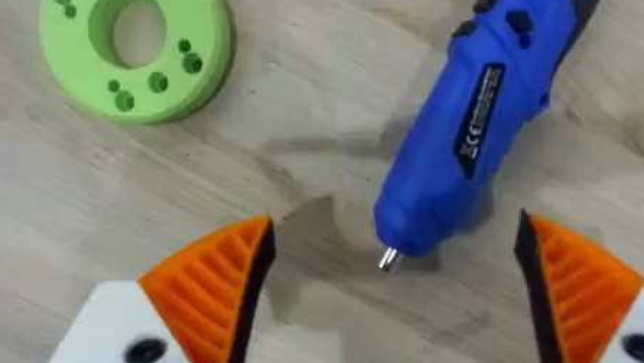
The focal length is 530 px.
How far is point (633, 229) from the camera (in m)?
0.281
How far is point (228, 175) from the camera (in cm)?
27.9
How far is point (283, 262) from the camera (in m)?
0.283
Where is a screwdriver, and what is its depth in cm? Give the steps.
Location: (510, 45)
Edge pixels: (436, 82), (523, 124)
Size in the image = √((523 - 436)² + (124 - 82)²) = 97 px
True size ≈ 4.4 cm
Distance from the camera = focal length · true size / size in the image = 530 · 4.4 / 97 = 24.0 cm
